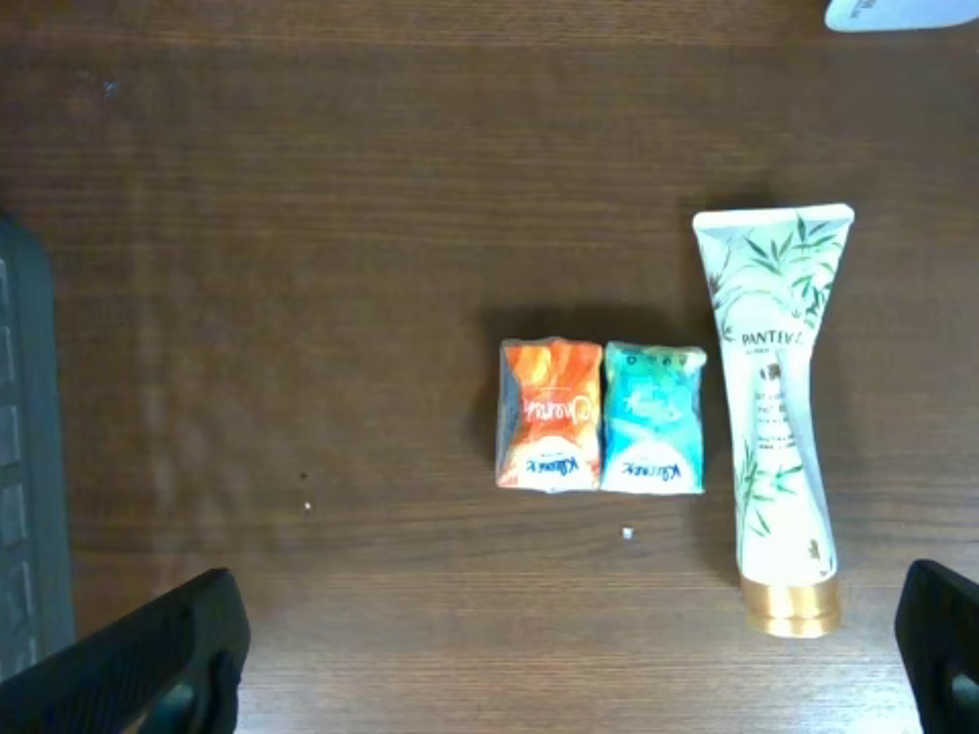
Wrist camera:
- Give the lateral move that would center the gripper on the tube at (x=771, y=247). I need it in centimeters.
= right: 9
- What distance along the pointing axis separates the jaws from the tube (centimeters)?
= 25
- can u tell if the orange tissue pack is left or right of gripper
= left
- How much further along its pointing direction must the tool tip go to reach the level of the teal packet (centimeters)?
= 22
- On which side, left or right, of the fingers is the teal packet?
= right
- What is the distance between the camera and the orange tissue pack (centimeters)?
= 33
